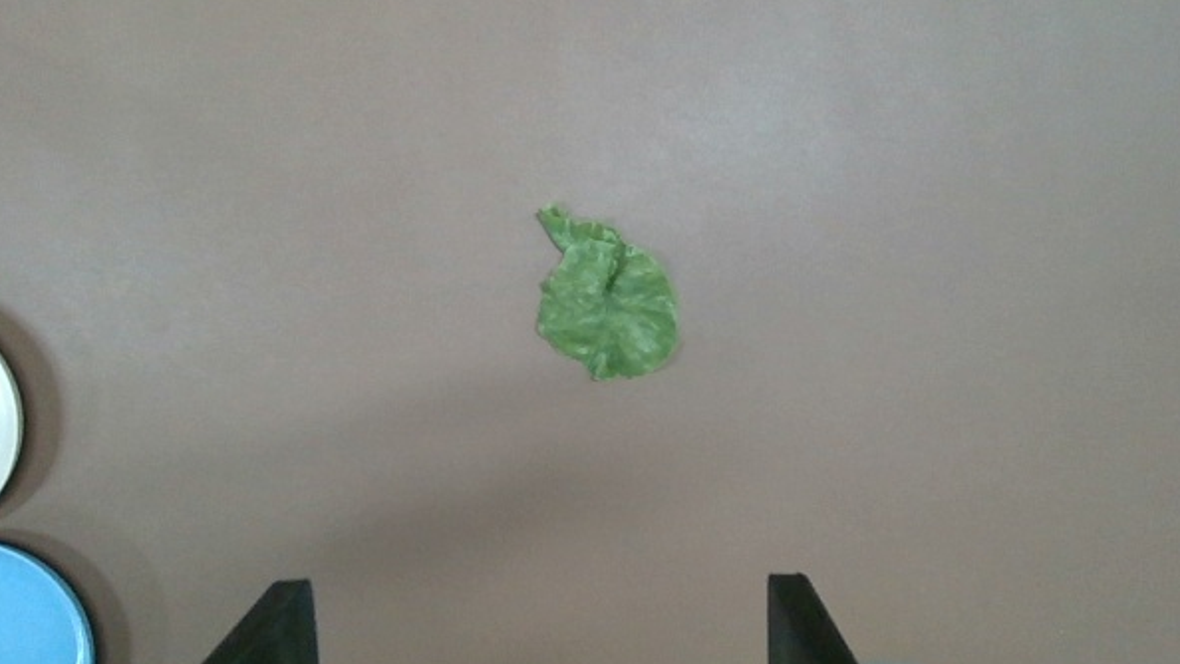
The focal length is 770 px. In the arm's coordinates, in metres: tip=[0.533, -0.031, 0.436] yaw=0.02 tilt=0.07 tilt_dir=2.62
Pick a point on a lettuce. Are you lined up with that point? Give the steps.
Lettuce: pixel (606, 303)
Where the gripper would land: (609, 339)
Offset right in the image: about -0.001 m
Offset up in the image: about 0.028 m
Image right, in the arm's axes = (cos(yaw), sin(yaw)) = (cos(0.02), sin(0.02)) = (1.000, 0.020)
Image up, in the arm's axes = (-sin(yaw), cos(yaw)) = (-0.020, 1.000)
Move = offset right * image right + offset up * image up = -0.001 * (1.000, 0.020) + 0.028 * (-0.020, 1.000) = (-0.002, 0.028) m
Target = tip + move = (0.533, -0.031) + (-0.002, 0.028) = (0.531, -0.003) m
Distance to move = sqrt((-0.002)^2 + 0.028^2) = 0.028 m
Lined up (within 0.02 m)? 0.028 >= 0.02, so no
